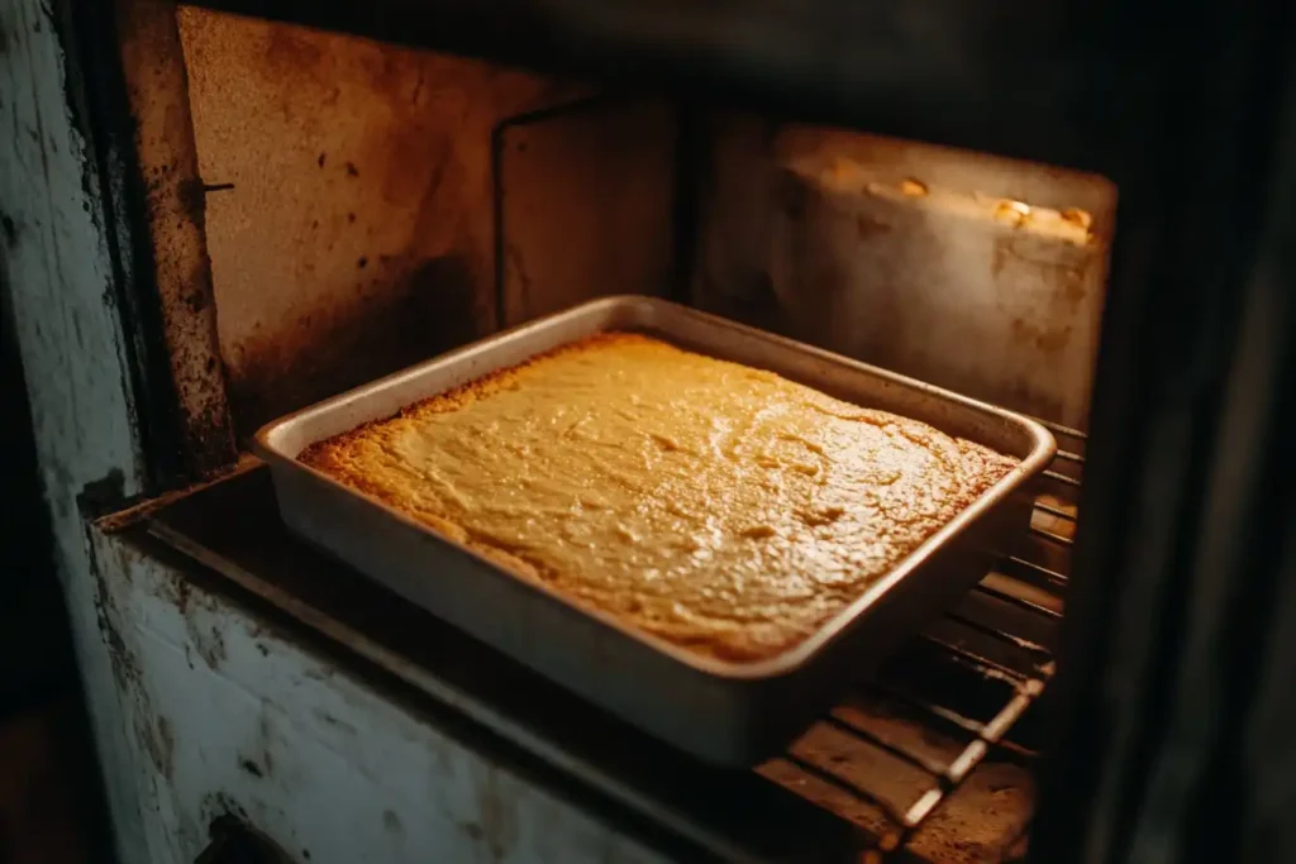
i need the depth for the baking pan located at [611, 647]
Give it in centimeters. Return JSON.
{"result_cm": 71.8}
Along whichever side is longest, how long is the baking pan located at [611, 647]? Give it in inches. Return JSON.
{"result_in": 11.8}
